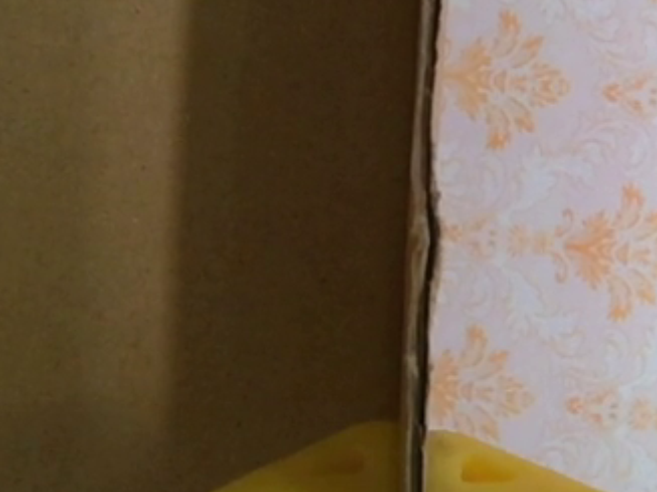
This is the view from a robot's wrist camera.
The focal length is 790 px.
The picture puts the surface at x=171, y=254 at a depth of 12.5 cm.
Between the surface at x=499, y=462 and the surface at x=473, y=386, the object deeper in the scene is the surface at x=473, y=386.
Of the surface at x=547, y=239 and the surface at x=220, y=179, the one in front from the camera's view is the surface at x=220, y=179.
